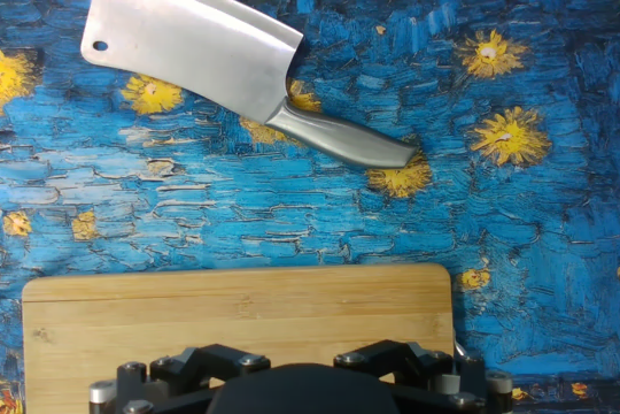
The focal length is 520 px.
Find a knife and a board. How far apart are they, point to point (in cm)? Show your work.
Knife: pixel (208, 45), depth ≈ 41.7 cm
Board: pixel (292, 314), depth ≈ 40.7 cm
Gap across the image ≈ 22.4 cm
Depth gap = 41.7 - 40.7 = 1.0 cm
Distance = √(gap across the image² + depth gap²) = √(22.4² + 1.0²) = 22.4 cm
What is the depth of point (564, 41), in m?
0.43
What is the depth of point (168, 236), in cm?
42.1
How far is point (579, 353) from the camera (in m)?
0.43
